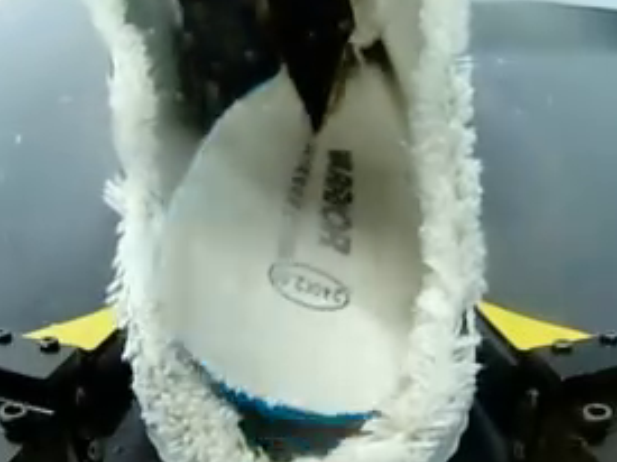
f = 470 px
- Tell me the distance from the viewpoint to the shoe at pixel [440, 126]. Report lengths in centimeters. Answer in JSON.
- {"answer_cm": 9.0}
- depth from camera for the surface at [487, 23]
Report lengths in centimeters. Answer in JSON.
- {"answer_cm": 28.5}
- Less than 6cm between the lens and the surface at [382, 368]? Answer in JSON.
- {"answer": false}
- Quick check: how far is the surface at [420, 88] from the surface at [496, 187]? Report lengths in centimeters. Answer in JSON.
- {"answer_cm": 9.2}
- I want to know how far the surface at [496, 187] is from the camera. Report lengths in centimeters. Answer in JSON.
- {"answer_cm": 17.1}
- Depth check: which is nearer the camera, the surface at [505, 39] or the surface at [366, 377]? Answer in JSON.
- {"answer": "surface at [366, 377]"}
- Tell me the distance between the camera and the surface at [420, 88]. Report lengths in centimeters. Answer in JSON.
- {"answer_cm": 9.3}
